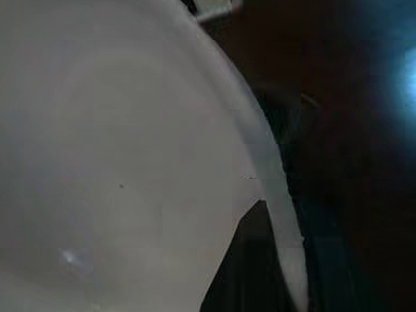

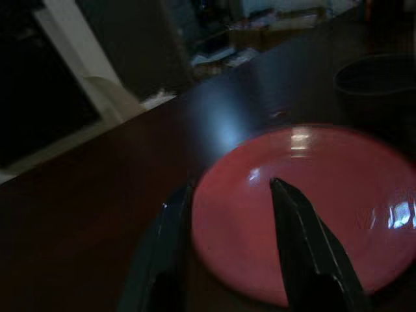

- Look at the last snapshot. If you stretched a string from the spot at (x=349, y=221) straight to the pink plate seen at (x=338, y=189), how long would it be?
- Close to 3.9 cm.
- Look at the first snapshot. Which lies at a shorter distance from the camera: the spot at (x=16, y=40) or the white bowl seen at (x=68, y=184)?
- The spot at (x=16, y=40) sits closer.
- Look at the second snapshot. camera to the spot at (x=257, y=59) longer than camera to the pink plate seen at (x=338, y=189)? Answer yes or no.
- Yes.
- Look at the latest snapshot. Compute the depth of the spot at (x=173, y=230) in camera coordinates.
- Maybe 7.6 cm.
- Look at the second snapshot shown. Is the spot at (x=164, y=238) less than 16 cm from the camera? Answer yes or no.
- Yes.
